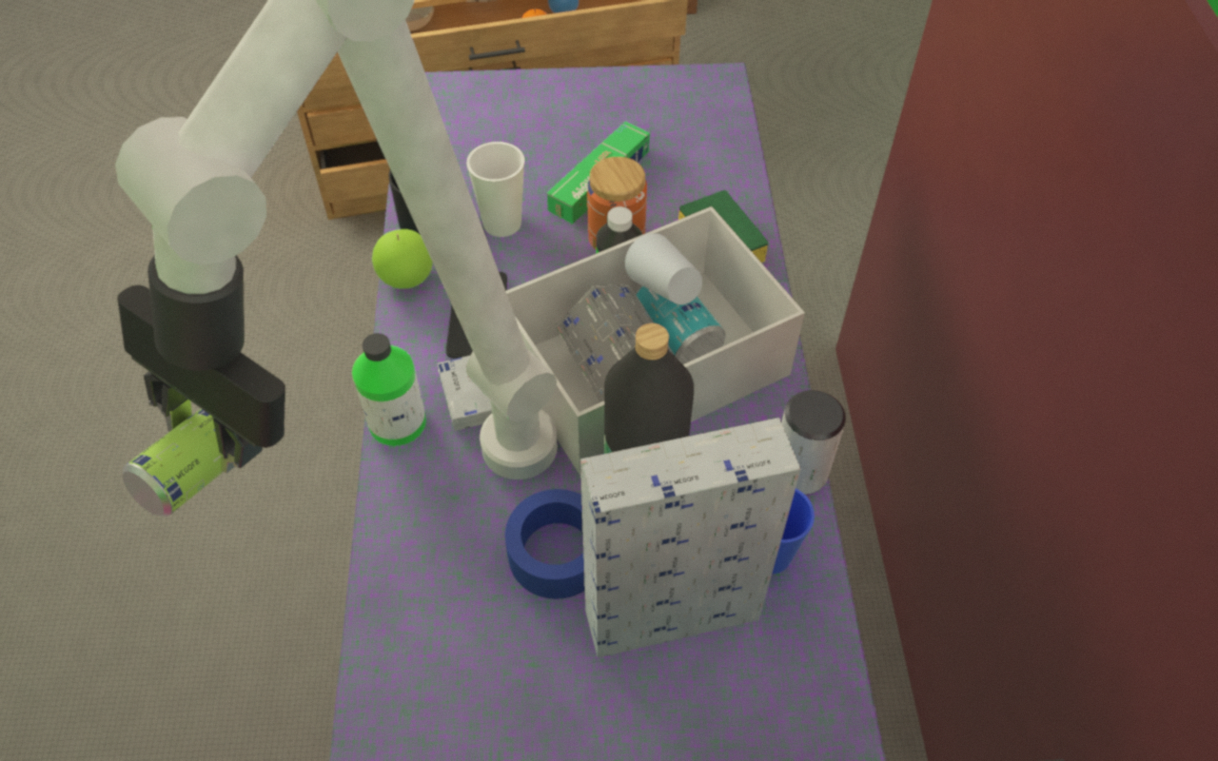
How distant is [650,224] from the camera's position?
1500 millimetres

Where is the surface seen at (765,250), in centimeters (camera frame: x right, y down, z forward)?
(21.0, -17.4, 143.6)

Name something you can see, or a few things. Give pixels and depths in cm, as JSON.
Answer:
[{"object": "cup", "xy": [662, 269], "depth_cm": 124.4}, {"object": "jar", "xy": [616, 192], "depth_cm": 136.7}]

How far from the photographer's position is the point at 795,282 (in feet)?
8.091

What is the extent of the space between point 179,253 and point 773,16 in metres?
2.682

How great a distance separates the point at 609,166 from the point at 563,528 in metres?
0.484

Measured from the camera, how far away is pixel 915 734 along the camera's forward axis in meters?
1.848

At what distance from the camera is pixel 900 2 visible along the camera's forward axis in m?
3.116

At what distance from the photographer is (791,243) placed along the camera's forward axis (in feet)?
8.332

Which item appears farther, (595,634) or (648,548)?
(595,634)

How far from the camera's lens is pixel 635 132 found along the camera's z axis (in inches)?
61.38

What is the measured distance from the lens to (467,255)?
0.936 m

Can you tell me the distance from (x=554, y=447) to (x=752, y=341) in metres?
0.260

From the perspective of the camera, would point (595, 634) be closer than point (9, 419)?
Yes

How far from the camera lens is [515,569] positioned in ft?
3.777

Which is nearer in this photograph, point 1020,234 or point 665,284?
point 665,284

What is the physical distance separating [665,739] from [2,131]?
255.5 centimetres

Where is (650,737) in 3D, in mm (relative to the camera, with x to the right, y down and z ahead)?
(41, 357, 1073)
